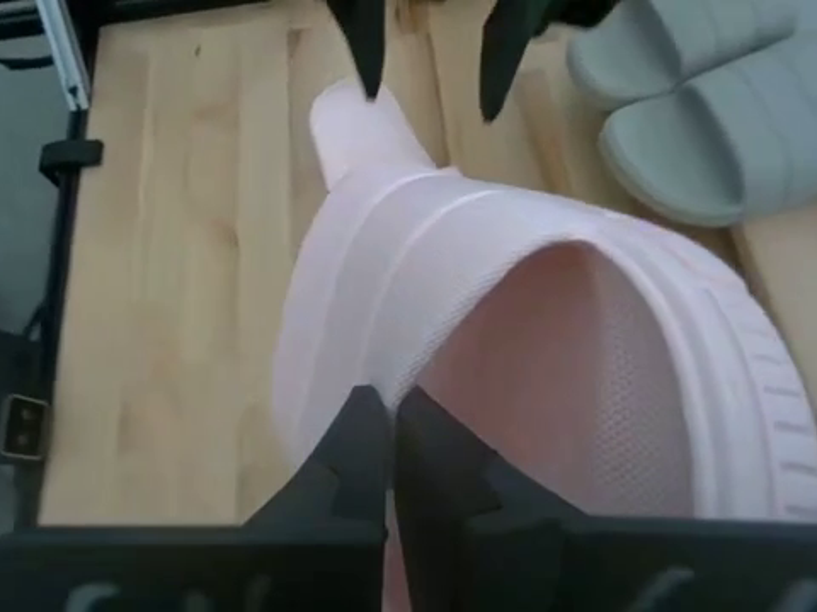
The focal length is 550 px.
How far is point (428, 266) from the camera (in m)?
0.111
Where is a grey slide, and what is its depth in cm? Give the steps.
Position in the image: (761, 136)
Edge pixels: (728, 63), (782, 208)
Size in pixels = sqrt((782 - 728)^2 + (208 - 63)^2) = 155 px
Actual size ≈ 10.1 cm
Distance from the camera = focal length * actual size / size in pixels = 550 * 10.1 / 155 = 35.8 cm
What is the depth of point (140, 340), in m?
0.455
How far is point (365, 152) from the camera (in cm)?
42.7
